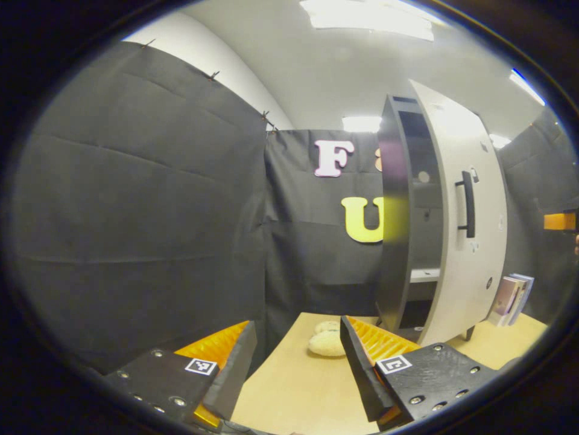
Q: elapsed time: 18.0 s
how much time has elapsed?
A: 18.0 seconds have elapsed.
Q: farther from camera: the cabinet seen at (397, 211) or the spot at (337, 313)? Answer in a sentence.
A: As for the cabinet seen at (397, 211) and the spot at (337, 313), the farther away is the spot at (337, 313).
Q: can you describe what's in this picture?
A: a fisheye view of two gripper fingers over a light wood surface, with a pale yellow object, a white-fronted cabinet with a dark handle, some books, and colorful letters on a black cloth backdrop.
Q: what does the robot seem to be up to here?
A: maybe reaching toward the cabinet or the pale yellow object
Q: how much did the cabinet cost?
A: can't tell from the photo
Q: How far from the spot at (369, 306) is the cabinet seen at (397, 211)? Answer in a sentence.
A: Going straight from the cabinet seen at (397, 211) to the spot at (369, 306) covers 32.8 in.
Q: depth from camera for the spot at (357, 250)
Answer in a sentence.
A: Looking through the camera, the spot at (357, 250) is about 45.5 in away.
